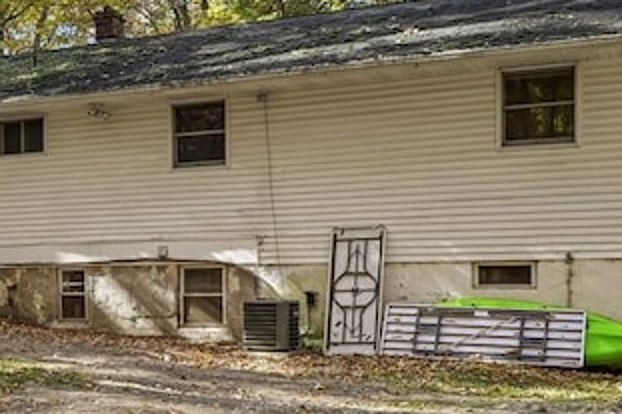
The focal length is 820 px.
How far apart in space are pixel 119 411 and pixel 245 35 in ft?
33.8

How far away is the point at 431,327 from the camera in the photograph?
40.0 ft

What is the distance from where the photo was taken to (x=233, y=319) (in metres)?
13.3

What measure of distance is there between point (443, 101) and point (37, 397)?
773cm

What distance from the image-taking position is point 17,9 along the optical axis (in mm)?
24535

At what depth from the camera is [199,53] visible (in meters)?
15.0

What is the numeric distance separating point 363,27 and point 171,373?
7.46 meters

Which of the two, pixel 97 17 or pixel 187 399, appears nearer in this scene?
pixel 187 399

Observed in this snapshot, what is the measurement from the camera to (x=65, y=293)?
1424 cm

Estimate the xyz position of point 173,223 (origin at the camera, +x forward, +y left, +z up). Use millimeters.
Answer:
(13736, 2342, -268)

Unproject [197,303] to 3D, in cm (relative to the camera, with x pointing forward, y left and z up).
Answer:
(1361, 192, -162)

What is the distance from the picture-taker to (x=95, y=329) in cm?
1393

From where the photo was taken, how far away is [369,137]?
1299 centimetres

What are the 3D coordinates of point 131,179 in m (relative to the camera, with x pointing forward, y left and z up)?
(13.99, 3.11, 0.49)

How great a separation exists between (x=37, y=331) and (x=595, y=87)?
9308 millimetres

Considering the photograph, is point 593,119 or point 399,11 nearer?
point 593,119

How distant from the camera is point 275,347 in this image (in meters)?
12.4

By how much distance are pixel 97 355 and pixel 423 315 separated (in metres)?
4.80

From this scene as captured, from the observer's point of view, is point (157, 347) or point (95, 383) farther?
point (157, 347)

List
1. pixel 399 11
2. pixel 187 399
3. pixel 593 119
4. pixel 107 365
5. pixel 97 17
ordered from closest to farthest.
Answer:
pixel 187 399 < pixel 107 365 < pixel 593 119 < pixel 399 11 < pixel 97 17

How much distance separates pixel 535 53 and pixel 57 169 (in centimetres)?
807

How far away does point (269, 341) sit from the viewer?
40.8 ft

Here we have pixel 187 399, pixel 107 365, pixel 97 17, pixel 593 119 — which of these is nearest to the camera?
pixel 187 399
